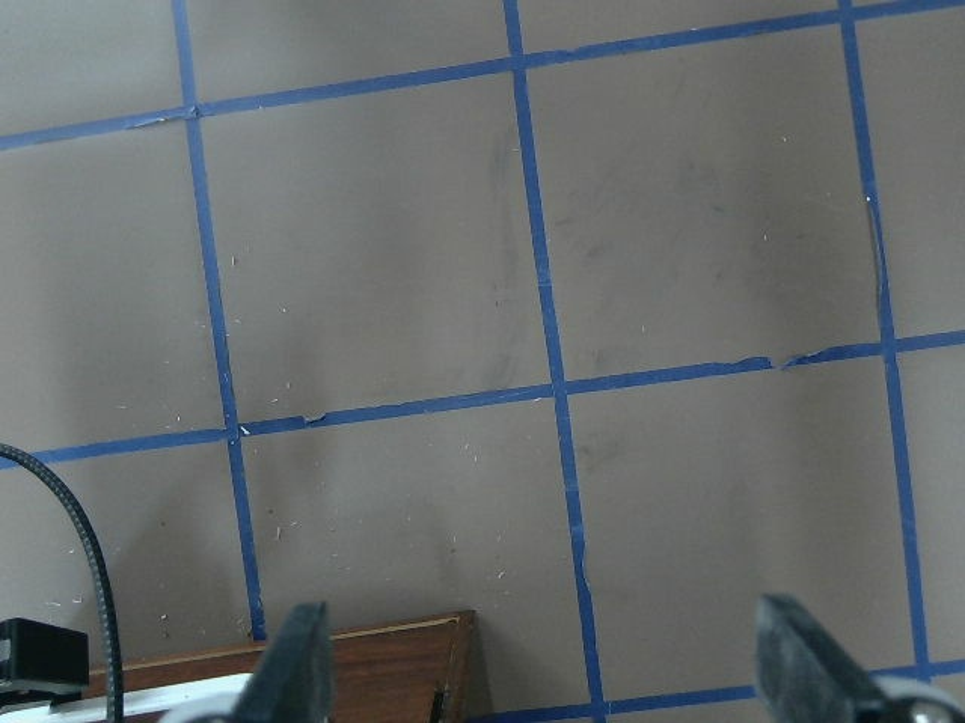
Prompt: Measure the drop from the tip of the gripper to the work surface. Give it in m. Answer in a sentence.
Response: The tool tip's height over the work surface is 0.352 m.

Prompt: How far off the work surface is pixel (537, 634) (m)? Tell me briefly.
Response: Pixel (537, 634) is 0.000 m above the work surface.

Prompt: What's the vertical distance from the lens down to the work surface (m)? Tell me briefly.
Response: The lens's height over the work surface is 0.511 m.

